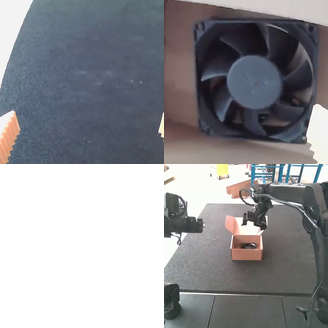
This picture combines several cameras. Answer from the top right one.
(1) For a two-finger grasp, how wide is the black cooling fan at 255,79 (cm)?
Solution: Around 9.4cm.
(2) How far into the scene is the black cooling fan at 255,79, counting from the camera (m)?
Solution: Around 0.217m.
